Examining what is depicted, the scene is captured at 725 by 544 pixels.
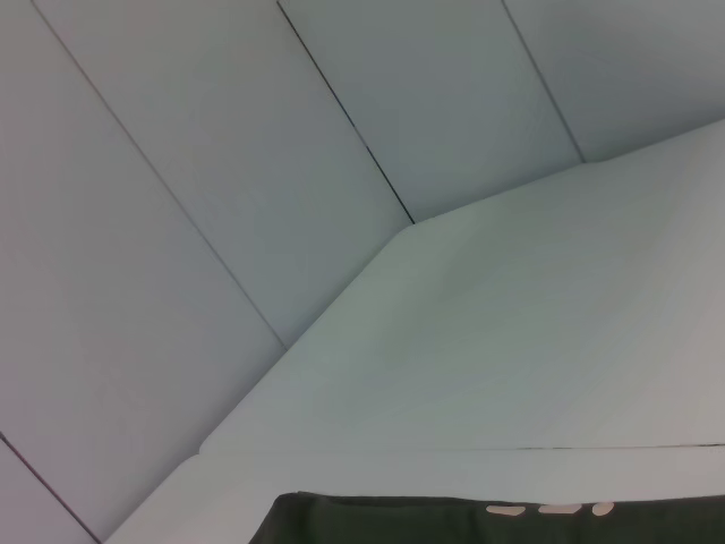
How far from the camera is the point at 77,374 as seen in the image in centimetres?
90.7

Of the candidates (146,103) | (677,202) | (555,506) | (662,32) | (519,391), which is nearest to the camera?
(555,506)

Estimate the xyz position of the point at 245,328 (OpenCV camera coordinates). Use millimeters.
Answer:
(-194, 84, 1081)

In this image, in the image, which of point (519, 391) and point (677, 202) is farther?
point (677, 202)

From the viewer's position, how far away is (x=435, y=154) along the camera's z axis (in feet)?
3.87

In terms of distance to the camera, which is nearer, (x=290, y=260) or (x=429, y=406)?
(x=429, y=406)

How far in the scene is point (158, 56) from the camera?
1.04m

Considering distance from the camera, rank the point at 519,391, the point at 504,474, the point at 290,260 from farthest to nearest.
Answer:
the point at 290,260
the point at 519,391
the point at 504,474

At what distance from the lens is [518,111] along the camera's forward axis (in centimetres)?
103.1

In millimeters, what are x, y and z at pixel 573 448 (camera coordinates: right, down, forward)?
(150, 127, 506)

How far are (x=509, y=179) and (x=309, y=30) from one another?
1.408 ft

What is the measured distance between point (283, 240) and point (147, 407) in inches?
13.63

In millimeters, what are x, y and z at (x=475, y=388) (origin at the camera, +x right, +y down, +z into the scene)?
(102, 109, 658)

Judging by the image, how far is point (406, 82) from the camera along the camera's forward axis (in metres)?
1.13

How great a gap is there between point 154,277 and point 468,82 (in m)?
0.55

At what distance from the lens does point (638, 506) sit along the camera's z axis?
422 mm

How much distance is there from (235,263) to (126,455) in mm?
322

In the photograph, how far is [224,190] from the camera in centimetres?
108.8

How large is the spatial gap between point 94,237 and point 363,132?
52.1 cm

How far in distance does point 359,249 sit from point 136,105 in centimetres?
44.8

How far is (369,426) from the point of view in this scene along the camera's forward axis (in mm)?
718

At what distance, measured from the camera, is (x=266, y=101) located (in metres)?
1.16

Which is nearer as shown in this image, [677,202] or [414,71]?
[677,202]
